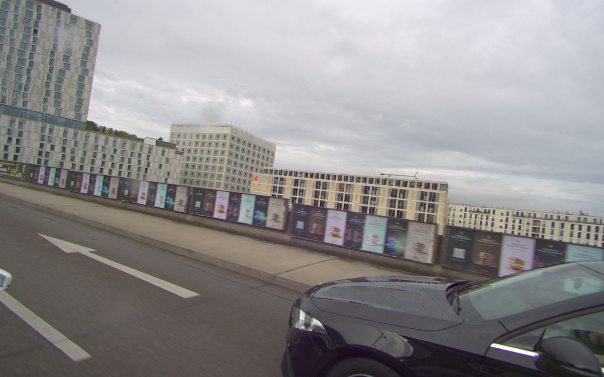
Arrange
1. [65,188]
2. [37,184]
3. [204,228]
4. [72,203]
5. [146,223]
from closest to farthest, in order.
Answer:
1. [146,223]
2. [204,228]
3. [72,203]
4. [65,188]
5. [37,184]

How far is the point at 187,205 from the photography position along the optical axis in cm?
1060

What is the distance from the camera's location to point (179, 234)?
8.13 m

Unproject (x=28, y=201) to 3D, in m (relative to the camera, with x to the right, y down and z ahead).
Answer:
(-9.65, 0.14, 10.88)

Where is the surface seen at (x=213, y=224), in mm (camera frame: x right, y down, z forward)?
(-2927, 869, 10066)

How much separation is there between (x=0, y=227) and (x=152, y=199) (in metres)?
4.89

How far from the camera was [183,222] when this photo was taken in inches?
422

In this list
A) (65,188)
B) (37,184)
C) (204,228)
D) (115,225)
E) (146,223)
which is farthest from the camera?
(37,184)

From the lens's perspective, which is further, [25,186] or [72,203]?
[25,186]

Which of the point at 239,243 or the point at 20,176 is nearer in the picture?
the point at 239,243

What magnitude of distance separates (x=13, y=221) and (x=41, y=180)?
32.8ft

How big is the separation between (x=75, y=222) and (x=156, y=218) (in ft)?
8.22

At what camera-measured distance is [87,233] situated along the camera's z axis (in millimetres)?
7417

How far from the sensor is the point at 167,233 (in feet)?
26.3

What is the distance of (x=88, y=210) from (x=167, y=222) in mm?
2872

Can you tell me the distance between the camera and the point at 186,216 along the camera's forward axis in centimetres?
1070

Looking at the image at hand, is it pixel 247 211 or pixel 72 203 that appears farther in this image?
pixel 72 203

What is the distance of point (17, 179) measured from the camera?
16.8m

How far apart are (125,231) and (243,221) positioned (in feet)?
10.3

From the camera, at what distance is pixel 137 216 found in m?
10.6

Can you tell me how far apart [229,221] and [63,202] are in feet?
23.6

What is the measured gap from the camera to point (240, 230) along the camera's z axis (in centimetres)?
958

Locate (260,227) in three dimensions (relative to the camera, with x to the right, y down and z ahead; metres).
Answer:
(-1.27, 0.89, 9.26)
